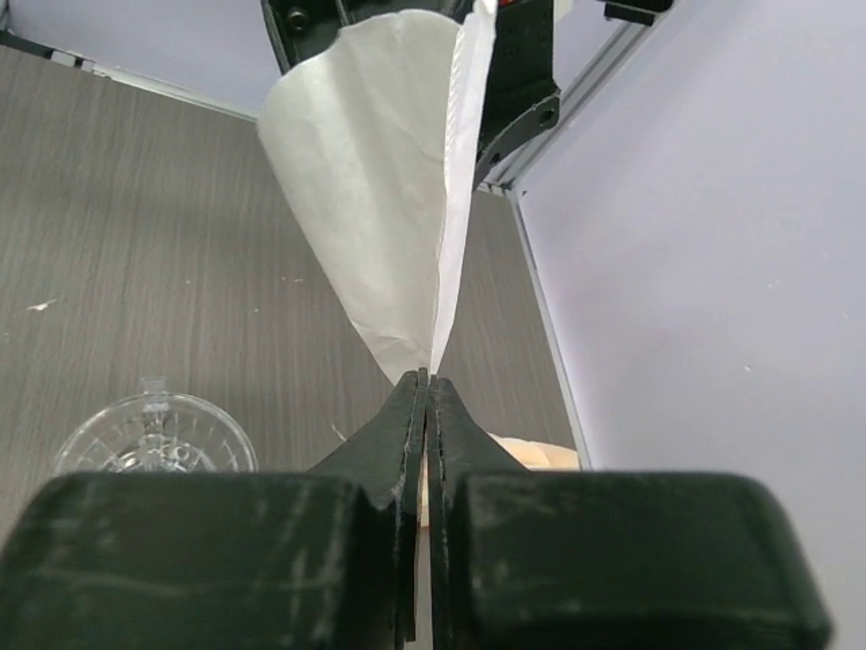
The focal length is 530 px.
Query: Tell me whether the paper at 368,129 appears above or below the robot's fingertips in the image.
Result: The paper at 368,129 appears above the robot's fingertips in the image.
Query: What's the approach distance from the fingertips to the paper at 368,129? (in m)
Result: Around 0.063 metres to go.
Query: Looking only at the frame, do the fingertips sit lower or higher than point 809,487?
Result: The fingertips are higher in the frame.
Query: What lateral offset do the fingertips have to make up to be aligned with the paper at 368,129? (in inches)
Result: Just about 0.7 inches to the left.
